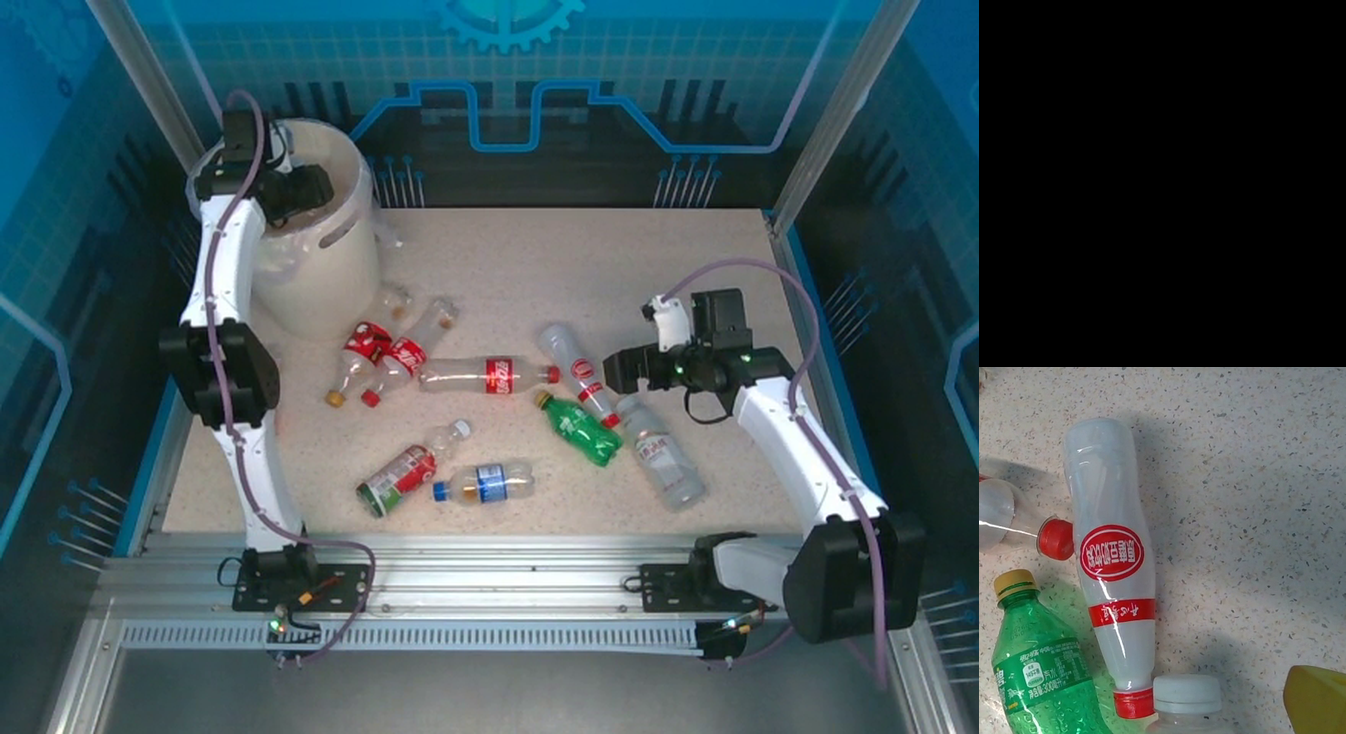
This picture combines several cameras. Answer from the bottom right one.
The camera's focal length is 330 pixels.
Is the breadth of the white bottle at (1110, 576) smaller than 4 inches? Return a boolean.
true

How much length does the white bottle at (1110, 576) have, in inches?
around 7.9 inches

Which one is closer up, the white bottle at (1110, 576) or the white-capped bottle at (1189, 726)?
the white-capped bottle

